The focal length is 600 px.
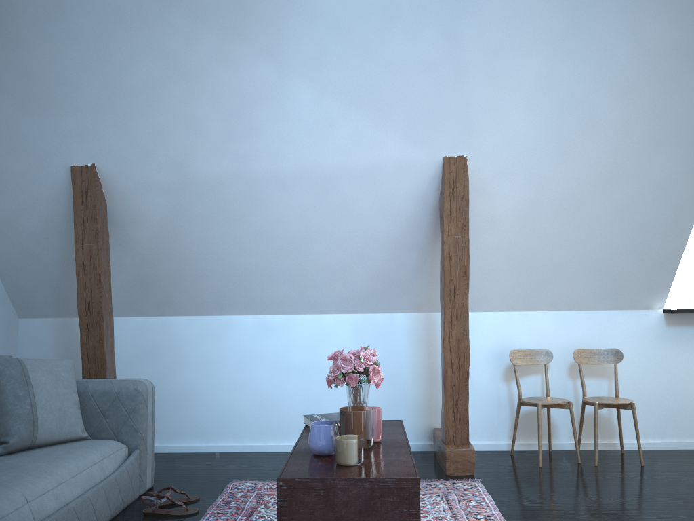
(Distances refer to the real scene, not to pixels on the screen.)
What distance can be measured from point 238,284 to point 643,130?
268cm

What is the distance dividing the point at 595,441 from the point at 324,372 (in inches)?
71.1

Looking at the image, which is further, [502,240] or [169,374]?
[169,374]

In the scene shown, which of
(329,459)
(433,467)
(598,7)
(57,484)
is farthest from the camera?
(433,467)

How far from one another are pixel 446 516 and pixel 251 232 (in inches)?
80.3

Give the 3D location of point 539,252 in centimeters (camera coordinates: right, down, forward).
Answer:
(125, -6, 391)

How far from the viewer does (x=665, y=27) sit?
121 inches

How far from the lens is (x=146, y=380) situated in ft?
11.1

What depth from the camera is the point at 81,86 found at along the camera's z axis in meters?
3.31

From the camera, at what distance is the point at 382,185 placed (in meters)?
3.64

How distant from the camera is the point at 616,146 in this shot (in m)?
3.47

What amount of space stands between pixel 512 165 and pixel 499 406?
1.69 meters

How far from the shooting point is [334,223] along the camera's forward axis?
3810 mm

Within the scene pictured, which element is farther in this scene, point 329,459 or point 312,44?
point 312,44

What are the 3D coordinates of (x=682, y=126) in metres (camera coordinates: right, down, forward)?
(1.89, -0.75, 3.39)

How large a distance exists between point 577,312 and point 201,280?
262 cm

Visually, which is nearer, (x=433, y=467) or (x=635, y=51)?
(x=635, y=51)

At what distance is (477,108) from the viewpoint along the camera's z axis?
3.35 m

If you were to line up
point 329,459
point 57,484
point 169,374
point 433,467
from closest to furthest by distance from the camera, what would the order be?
1. point 329,459
2. point 57,484
3. point 433,467
4. point 169,374

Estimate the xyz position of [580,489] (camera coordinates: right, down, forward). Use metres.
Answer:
(1.26, 1.23, 3.24)

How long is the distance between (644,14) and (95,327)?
11.5 feet

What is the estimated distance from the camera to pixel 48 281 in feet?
13.5

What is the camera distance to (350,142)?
3480 millimetres
